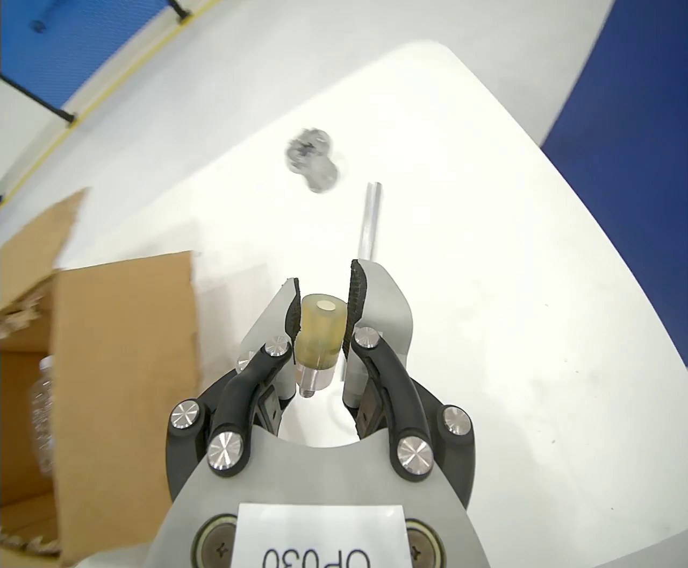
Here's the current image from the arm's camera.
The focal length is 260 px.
Which is farther away in this picture, pixel (177, 114) or the rod at (370, 220)? Answer: pixel (177, 114)
If you measured straight from the table at (483, 269) to the rod at (370, 220) with a ruler, what would you get? Report lengths in inches. Answer: about 5 inches
Is it the case that the table at (483, 269) is closer to the camera than the metal fitting at (313, 158)? Answer: yes
Does pixel (560, 277) lie farther from the camera than pixel (141, 6)? Answer: no
Taking 4 inches as the threshold, is pixel (479, 336) beyond it from the camera? Answer: yes
How far does pixel (567, 466) lie from the point of view of this shot? Report lengths in inches. Answer: about 8 inches
